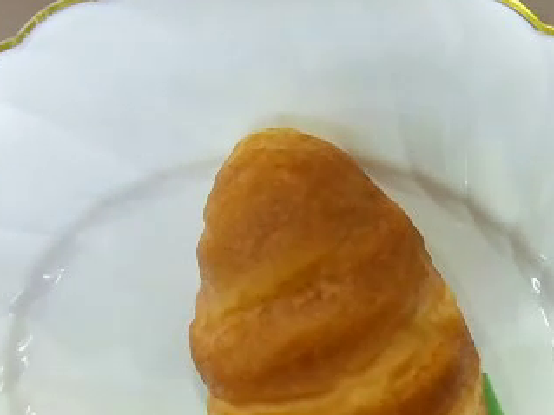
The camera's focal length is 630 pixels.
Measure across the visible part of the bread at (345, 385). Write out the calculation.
Actual size ~ 5.2 cm
Endpoints: (207, 413), (478, 359)
Size in the image = sqrt((478 - 207)**2 + (413 - 359)**2) = 276 px
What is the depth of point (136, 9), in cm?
10.1
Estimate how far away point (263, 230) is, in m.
0.104
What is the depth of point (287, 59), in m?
0.106
